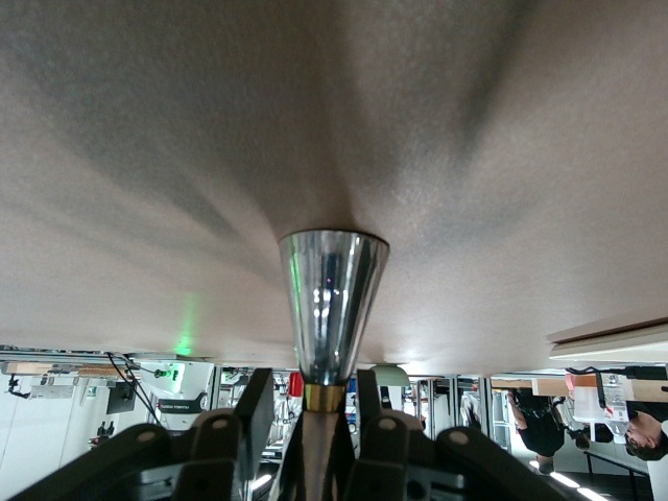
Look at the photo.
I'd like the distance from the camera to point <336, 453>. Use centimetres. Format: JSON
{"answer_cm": 12}
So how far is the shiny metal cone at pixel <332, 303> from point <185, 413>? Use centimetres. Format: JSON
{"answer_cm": 112}
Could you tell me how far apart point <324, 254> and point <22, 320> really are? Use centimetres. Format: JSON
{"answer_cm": 42}
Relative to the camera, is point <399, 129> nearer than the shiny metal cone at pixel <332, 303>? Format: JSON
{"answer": true}
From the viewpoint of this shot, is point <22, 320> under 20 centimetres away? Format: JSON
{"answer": false}
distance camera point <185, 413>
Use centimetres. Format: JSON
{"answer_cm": 109}
